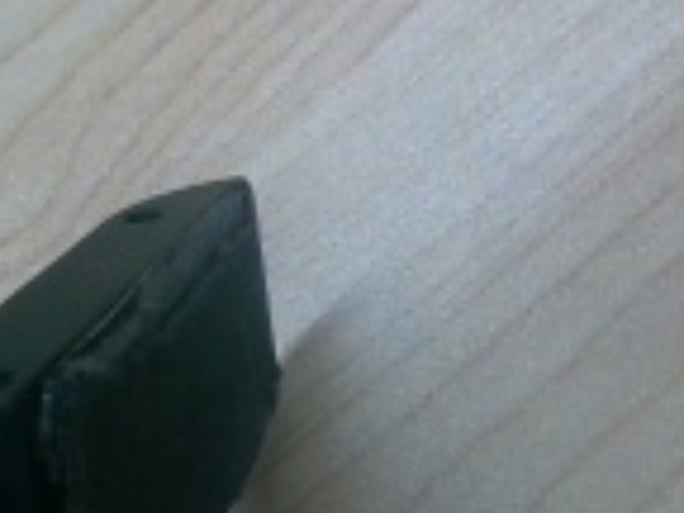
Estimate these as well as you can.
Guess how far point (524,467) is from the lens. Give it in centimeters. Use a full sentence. Point (524,467) appears at a camera distance of 9.6 centimeters.
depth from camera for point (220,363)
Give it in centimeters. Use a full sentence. The camera is separated from point (220,363) by 8.4 centimeters.
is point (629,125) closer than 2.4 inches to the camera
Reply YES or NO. NO.
